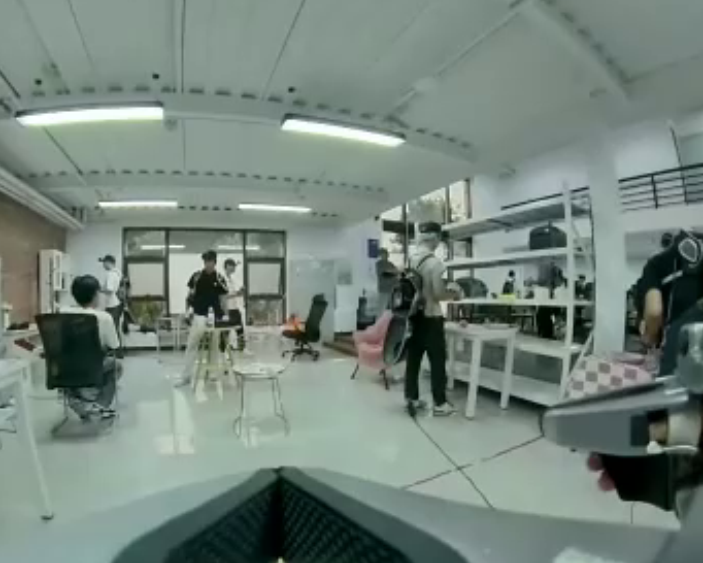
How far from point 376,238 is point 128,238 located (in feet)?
14.33

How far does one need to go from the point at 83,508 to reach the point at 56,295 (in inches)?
160.57

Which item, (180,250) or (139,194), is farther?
(180,250)

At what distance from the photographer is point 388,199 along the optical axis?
524.5cm

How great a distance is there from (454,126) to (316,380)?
10.344 feet

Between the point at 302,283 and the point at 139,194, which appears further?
the point at 302,283

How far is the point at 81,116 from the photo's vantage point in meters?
1.58

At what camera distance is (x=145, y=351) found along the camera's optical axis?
14.278 feet

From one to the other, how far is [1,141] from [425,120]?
4379 millimetres

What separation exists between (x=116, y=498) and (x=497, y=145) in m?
4.70

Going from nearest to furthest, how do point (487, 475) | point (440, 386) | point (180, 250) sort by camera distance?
point (487, 475)
point (440, 386)
point (180, 250)

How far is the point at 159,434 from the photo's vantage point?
5.733ft

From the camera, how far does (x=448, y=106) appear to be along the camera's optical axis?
286.7cm

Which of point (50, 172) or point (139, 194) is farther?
point (139, 194)

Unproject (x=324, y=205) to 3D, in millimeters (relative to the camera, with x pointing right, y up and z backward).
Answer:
(-416, 1269, -5140)

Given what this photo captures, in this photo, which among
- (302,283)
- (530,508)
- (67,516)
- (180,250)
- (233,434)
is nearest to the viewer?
(67,516)

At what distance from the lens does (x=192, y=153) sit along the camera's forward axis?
3212 mm

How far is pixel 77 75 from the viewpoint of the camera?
155.0cm

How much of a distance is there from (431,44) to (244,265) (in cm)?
398.5

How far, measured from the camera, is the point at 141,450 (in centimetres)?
148.6

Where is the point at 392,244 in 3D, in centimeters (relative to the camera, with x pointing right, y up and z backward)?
(78.4, 70.1, -603.2)

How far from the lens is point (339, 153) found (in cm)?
374.3

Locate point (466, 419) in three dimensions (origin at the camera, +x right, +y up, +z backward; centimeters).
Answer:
(97.6, -108.7, -240.7)
